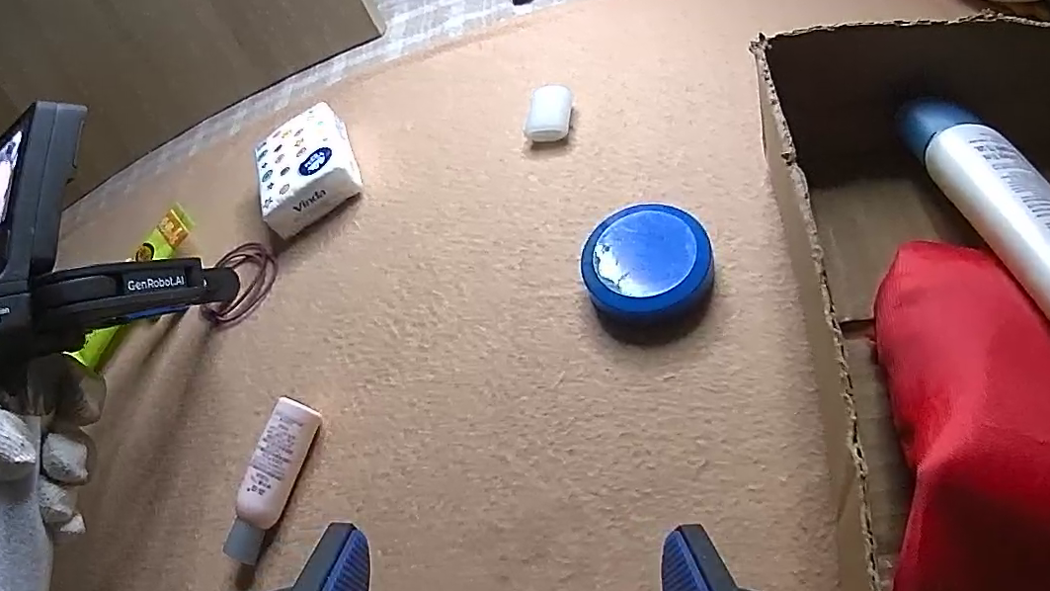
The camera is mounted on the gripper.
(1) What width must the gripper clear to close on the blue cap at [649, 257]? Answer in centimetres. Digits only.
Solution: 4.9
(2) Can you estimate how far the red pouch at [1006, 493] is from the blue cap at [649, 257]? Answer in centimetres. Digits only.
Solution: 14.8
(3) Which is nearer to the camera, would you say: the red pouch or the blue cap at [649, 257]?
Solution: red pouch
